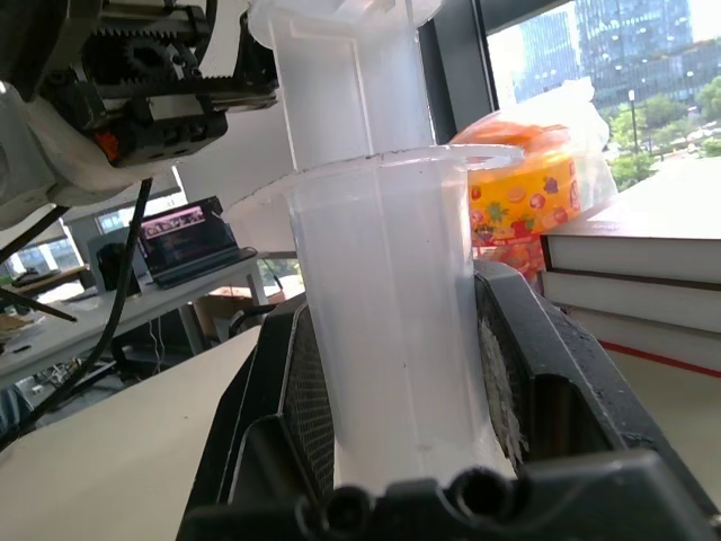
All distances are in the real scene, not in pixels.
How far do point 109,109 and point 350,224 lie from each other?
10.3 centimetres

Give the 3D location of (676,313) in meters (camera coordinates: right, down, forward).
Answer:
(0.216, 0.030, 0.295)

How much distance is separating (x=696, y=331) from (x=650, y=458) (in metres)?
0.302

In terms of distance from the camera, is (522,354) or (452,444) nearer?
(522,354)

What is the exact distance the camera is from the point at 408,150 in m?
0.073

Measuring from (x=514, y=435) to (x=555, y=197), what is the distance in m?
0.424

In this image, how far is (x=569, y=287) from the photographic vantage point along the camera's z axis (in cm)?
36.6

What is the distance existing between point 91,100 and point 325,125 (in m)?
0.093

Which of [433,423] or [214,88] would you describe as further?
[214,88]

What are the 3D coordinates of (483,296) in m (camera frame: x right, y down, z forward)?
(0.024, 0.005, 0.083)

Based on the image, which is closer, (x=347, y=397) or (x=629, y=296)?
(x=347, y=397)

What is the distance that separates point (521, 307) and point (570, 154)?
0.434 metres

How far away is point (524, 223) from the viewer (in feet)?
1.471

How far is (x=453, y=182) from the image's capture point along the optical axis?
0.078 meters

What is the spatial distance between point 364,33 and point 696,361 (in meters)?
0.334

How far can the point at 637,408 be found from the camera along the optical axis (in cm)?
6.0

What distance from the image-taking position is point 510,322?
69 mm

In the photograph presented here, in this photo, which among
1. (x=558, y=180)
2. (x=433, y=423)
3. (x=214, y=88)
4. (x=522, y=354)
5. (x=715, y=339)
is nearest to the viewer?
(x=522, y=354)

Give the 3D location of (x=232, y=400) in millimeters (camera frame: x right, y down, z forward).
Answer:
(-18, 19, 66)

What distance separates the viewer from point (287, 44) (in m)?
0.079

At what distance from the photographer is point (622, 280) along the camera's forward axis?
0.322m

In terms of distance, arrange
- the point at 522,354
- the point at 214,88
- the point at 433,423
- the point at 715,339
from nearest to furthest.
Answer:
1. the point at 522,354
2. the point at 433,423
3. the point at 214,88
4. the point at 715,339

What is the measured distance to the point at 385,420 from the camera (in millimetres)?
84
